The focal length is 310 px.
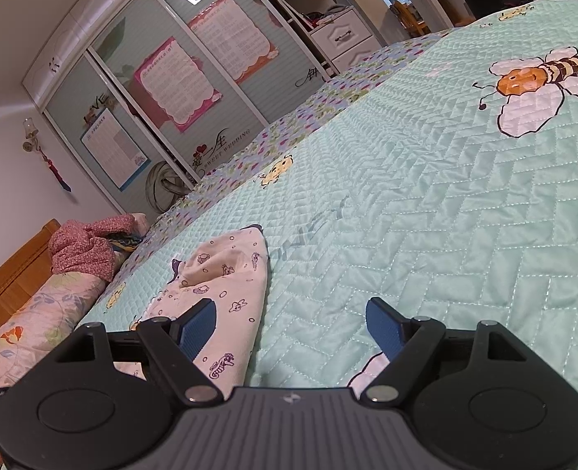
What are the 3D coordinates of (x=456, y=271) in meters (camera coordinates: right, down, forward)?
(0.075, 0.017, 0.123)

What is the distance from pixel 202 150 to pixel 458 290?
2.26 metres

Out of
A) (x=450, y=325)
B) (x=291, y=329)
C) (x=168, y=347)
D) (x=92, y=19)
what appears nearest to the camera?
(x=168, y=347)

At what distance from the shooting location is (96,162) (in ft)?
7.10

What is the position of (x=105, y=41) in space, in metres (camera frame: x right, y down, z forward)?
(-1.419, -1.478, 1.698)

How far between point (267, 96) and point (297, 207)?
75.37 inches

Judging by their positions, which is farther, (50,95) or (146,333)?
(50,95)

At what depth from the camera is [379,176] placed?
25.2 centimetres

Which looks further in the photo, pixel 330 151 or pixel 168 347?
pixel 330 151

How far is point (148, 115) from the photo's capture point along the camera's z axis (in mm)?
2013

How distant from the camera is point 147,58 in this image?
5.920ft

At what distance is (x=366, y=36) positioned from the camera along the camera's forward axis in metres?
1.72

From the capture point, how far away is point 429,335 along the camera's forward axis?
79 mm

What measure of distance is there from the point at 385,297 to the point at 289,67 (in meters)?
2.12

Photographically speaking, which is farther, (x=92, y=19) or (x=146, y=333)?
(x=92, y=19)

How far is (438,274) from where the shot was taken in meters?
0.13

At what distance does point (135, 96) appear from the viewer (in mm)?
1935

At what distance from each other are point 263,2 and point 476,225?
223.0 centimetres

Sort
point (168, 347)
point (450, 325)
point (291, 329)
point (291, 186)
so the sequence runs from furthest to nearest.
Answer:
point (291, 186), point (291, 329), point (450, 325), point (168, 347)

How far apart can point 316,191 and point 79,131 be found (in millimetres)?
2600

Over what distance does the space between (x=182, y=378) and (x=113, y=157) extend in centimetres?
260.5

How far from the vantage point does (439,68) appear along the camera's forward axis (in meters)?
0.37

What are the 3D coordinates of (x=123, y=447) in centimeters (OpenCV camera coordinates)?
(-2.7, 3.4, 3.5)
